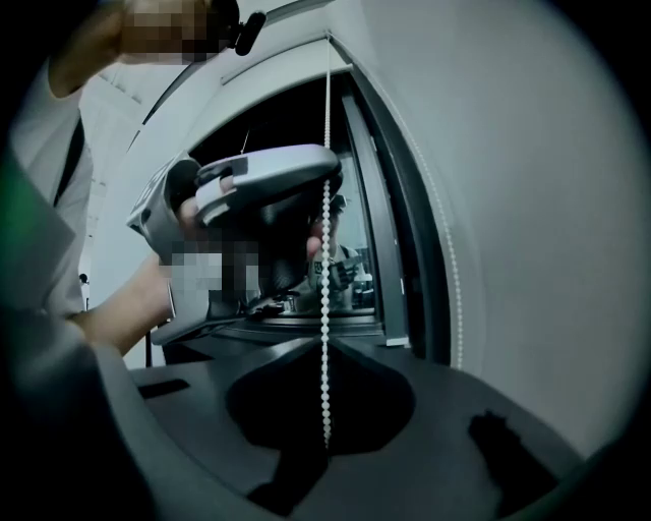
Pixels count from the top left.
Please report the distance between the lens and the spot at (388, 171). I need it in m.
Looks like 0.223 m.
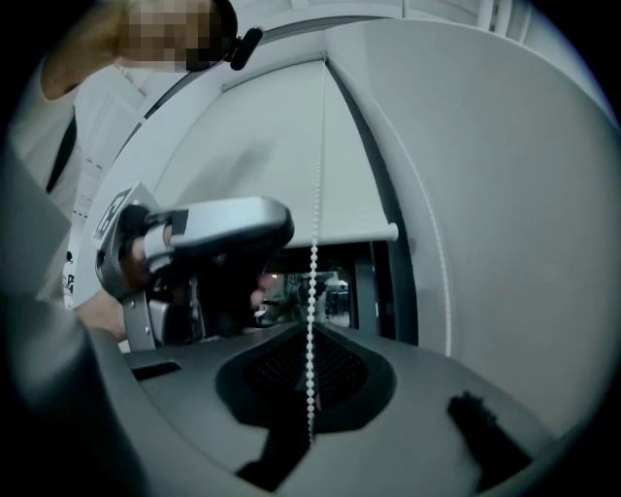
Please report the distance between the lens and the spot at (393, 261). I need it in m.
Looks like 0.190 m.
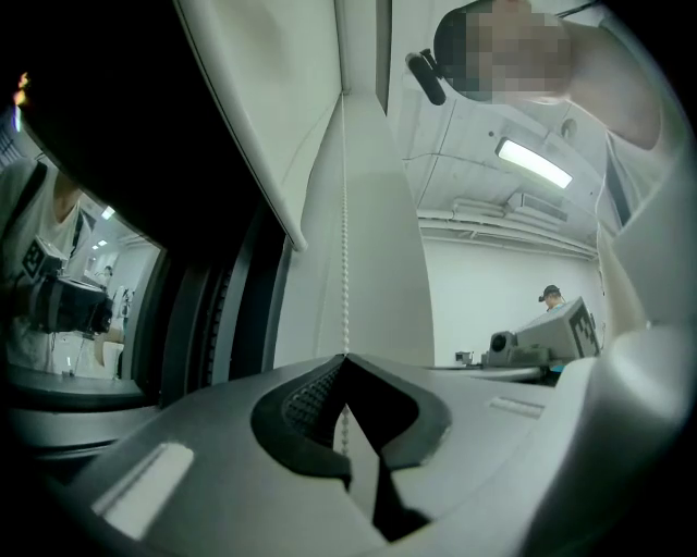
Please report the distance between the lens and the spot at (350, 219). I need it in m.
Looks like 0.289 m.
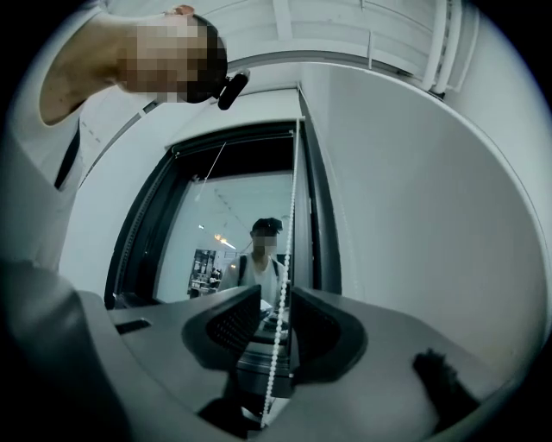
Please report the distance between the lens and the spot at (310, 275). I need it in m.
Looks like 0.240 m.
